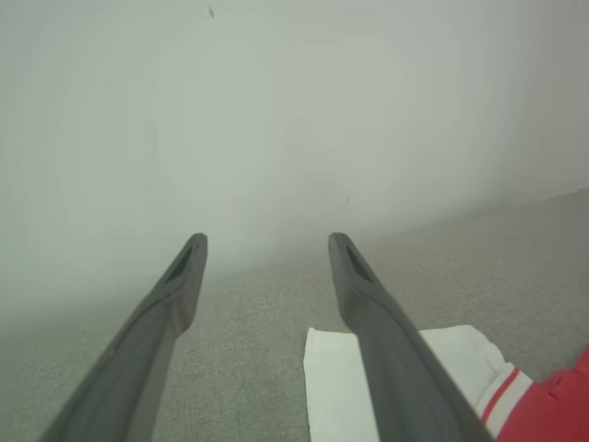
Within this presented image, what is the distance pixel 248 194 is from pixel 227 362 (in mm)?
240

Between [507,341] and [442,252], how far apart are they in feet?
0.460

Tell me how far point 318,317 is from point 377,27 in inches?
13.96

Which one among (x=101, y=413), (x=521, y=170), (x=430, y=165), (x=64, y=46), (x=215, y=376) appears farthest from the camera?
(x=521, y=170)

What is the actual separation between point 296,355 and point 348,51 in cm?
35.7

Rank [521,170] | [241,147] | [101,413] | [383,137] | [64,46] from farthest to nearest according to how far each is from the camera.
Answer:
[521,170]
[383,137]
[241,147]
[64,46]
[101,413]

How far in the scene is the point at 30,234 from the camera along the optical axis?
0.325 meters

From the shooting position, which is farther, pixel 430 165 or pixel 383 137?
pixel 430 165

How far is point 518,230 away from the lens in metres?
0.431

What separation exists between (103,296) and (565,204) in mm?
733

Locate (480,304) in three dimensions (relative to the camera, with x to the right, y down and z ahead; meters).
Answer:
(0.177, 0.081, 0.294)

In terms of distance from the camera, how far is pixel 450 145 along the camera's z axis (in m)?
0.510

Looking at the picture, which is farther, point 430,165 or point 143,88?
point 430,165

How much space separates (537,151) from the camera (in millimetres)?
597

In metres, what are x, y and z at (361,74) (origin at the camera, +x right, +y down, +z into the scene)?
(0.086, -0.190, 0.400)

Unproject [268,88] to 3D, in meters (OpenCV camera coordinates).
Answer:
(-0.032, -0.161, 0.363)

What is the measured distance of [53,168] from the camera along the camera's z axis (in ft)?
1.010

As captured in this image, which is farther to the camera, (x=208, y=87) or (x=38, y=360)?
(x=208, y=87)

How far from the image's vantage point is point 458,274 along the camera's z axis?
33.8 centimetres

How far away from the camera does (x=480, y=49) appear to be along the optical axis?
0.449 metres

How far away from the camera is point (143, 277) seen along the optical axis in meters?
0.407

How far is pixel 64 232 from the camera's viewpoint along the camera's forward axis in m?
0.340

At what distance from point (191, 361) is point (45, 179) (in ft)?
0.891
